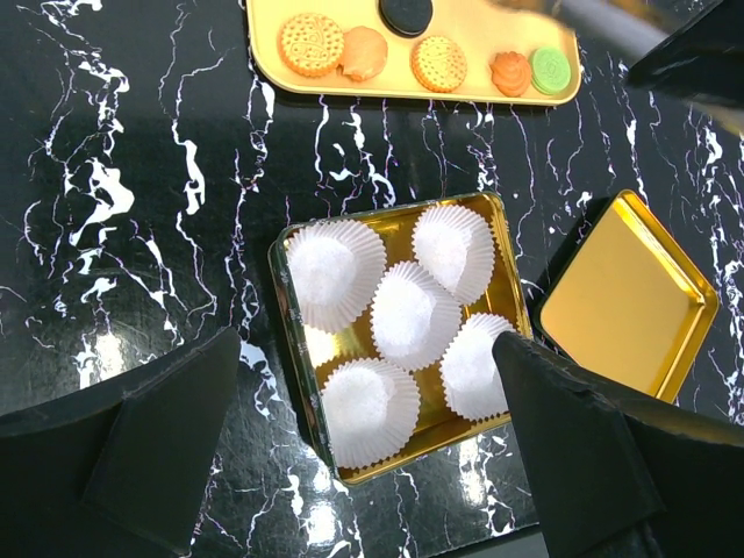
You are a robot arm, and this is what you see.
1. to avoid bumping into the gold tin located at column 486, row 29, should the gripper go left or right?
Left.
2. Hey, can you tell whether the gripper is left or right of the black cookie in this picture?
Left.
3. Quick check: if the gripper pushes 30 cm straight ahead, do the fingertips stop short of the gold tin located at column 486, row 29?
Yep.
